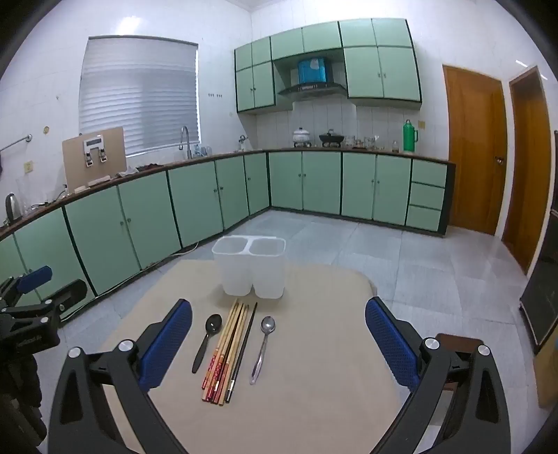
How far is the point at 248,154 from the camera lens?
2.239m

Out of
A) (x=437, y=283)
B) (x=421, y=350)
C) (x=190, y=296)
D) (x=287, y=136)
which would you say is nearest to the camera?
(x=421, y=350)

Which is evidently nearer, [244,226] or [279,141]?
[244,226]

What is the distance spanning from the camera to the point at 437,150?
6.084ft

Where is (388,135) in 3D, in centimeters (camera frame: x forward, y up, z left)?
(212.6, 123.1, -132.7)

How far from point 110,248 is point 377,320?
1.647 meters

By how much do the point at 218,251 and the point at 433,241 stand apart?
2068 millimetres

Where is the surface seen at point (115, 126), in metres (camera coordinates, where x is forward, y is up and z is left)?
(1.347, 1.027, 1.516)

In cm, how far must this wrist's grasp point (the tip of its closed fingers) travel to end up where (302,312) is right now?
32.1

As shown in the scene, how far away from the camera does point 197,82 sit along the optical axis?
1950 millimetres

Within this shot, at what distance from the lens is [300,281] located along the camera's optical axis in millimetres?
519

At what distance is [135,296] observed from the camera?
1.213m

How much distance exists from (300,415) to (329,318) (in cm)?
21.2

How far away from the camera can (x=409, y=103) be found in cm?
156.6

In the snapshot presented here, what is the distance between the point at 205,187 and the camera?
181.3 cm

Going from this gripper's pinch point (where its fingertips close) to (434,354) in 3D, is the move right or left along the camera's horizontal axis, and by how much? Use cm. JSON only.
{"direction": "right", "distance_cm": 5.8}

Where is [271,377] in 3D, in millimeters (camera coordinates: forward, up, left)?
(287, -221, 11)

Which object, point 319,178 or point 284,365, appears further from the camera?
point 319,178

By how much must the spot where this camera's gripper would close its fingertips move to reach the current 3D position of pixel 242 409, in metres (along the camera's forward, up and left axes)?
(0.103, -0.212, 0.053)

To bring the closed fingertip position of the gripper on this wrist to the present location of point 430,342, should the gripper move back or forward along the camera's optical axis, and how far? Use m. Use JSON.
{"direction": "back", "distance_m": 0.066}

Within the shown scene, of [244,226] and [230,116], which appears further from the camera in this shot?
[230,116]

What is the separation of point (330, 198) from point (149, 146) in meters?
2.030

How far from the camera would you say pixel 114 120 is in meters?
1.315

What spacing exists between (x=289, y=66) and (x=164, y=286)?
9.941 feet

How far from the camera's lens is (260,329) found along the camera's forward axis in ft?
1.268

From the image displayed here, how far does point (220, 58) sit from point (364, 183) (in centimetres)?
250.4

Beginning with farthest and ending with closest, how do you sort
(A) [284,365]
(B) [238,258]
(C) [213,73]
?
(C) [213,73]
(B) [238,258]
(A) [284,365]
